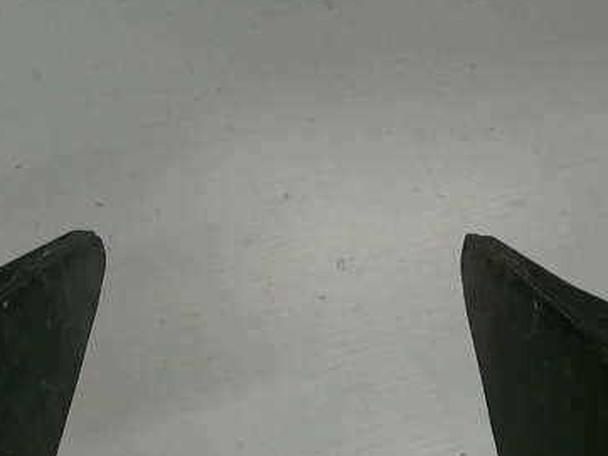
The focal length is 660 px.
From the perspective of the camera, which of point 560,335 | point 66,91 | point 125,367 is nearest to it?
point 560,335

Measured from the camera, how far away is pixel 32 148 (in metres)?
0.340

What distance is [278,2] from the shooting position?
0.369 metres

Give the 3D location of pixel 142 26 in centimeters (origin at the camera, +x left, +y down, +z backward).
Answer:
(9.0, -11.2, -35.9)

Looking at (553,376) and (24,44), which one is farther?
(24,44)

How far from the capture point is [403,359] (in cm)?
33.3

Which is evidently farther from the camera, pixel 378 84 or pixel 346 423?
pixel 378 84

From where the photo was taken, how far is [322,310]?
0.335 meters

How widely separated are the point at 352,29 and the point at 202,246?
149mm

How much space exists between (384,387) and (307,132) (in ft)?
0.450

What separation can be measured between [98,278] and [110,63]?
229 millimetres

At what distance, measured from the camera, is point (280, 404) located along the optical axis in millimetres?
324

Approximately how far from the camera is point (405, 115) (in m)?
0.361

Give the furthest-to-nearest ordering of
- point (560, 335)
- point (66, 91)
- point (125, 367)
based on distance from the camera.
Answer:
point (66, 91) > point (125, 367) > point (560, 335)

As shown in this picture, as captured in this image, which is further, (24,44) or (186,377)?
(24,44)

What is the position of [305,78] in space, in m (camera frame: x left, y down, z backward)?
(-0.001, -0.083, -0.361)

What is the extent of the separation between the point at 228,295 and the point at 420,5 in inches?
7.83

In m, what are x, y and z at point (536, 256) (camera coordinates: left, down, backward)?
(-0.122, 0.015, -0.350)

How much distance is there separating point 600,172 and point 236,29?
218 mm

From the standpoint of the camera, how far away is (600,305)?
101 mm

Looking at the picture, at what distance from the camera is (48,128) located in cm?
34.3

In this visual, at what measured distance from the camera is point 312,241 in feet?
1.122

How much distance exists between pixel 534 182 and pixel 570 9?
0.114 meters
